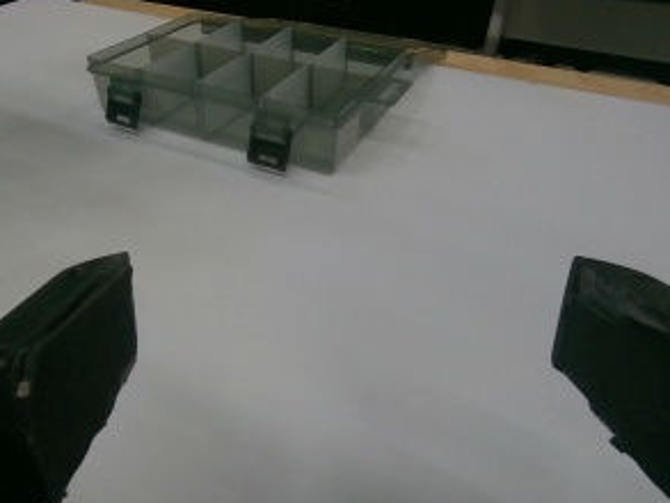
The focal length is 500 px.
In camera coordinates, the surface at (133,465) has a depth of 0.170 m.
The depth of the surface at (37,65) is 0.428 m.
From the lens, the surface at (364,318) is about 0.225 m away.
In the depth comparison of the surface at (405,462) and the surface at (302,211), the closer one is the surface at (405,462).
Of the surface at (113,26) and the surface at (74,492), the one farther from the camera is the surface at (113,26).
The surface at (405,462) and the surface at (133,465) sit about 0.096 m from each other.
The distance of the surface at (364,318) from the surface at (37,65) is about 0.401 m.
